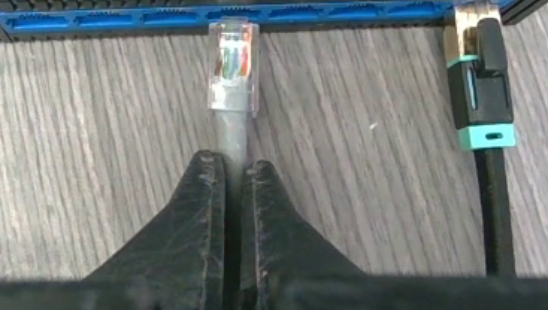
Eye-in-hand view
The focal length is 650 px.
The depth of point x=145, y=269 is eight centimetres.
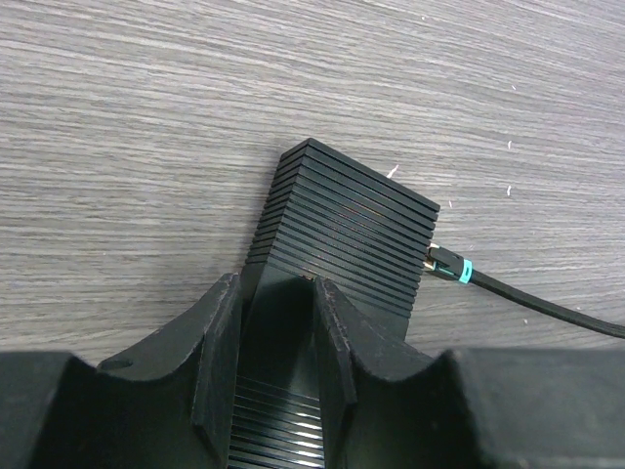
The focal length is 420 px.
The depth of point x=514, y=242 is twenty-four centimetres.
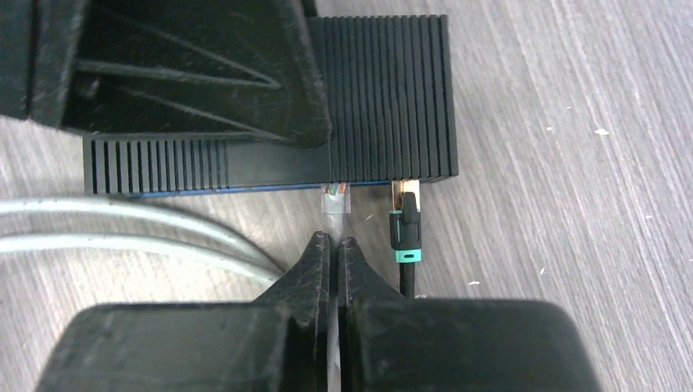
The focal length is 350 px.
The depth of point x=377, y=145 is thirteen centimetres.
